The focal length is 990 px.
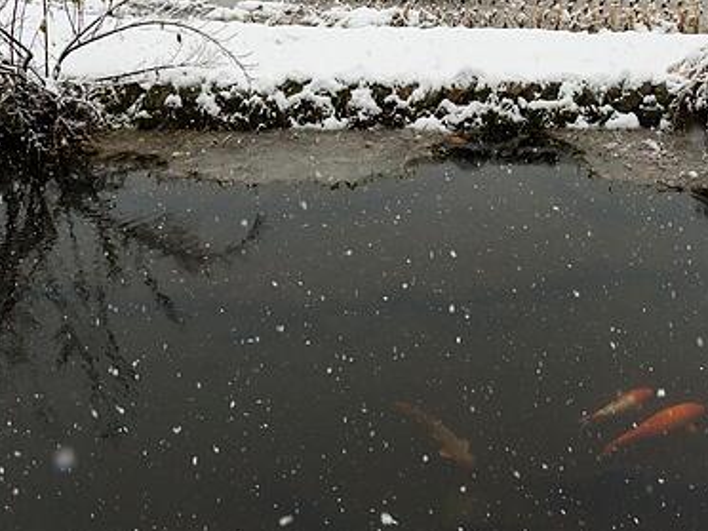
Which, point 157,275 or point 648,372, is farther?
point 157,275

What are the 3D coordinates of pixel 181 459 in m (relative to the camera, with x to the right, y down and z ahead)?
(-0.83, 0.94, 4.95)

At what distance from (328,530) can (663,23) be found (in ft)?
24.6

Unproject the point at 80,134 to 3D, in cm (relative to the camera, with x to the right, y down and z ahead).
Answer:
(-221, -108, 840)

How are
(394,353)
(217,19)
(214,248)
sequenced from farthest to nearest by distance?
(217,19) > (214,248) > (394,353)

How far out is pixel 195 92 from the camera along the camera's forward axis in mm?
8575

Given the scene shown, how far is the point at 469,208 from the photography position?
7.07 metres

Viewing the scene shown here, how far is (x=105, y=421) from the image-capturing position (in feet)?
17.2

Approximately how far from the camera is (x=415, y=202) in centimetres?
721

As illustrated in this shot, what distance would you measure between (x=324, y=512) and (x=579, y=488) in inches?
46.5

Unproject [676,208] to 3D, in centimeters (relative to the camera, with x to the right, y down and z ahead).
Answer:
(233, -41, 693)

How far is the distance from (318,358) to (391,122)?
3343 millimetres

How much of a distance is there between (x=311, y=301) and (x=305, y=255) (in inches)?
23.1

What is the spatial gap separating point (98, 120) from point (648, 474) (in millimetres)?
5676

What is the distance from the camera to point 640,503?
4434 millimetres

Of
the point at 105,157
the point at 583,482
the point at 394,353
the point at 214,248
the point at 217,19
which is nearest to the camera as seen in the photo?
the point at 583,482

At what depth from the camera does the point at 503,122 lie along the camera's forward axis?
26.9 feet

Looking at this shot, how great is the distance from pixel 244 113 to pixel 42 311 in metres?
2.91

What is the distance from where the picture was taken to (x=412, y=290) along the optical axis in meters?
6.11

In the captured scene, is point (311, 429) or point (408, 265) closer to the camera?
point (311, 429)

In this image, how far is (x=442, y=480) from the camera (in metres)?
4.64

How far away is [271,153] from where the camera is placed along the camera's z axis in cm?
812
